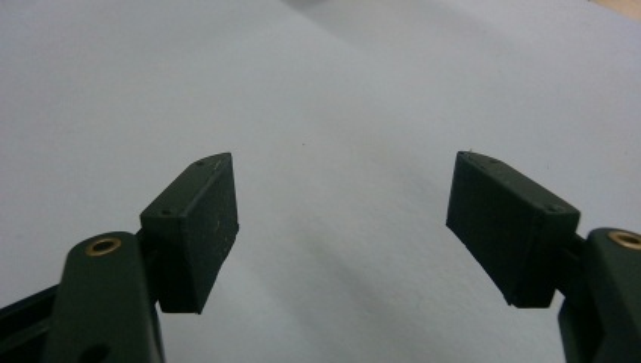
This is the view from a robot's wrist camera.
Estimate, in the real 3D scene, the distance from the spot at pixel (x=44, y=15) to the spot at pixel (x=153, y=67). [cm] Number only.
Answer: 9.6
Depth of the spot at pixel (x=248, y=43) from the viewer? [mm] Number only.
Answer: 232
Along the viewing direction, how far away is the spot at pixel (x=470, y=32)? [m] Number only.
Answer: 0.262
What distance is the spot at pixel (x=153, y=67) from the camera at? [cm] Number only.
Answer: 21.1
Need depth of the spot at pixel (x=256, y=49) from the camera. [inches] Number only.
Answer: 9.0
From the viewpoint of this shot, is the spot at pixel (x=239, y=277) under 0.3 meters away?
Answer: yes
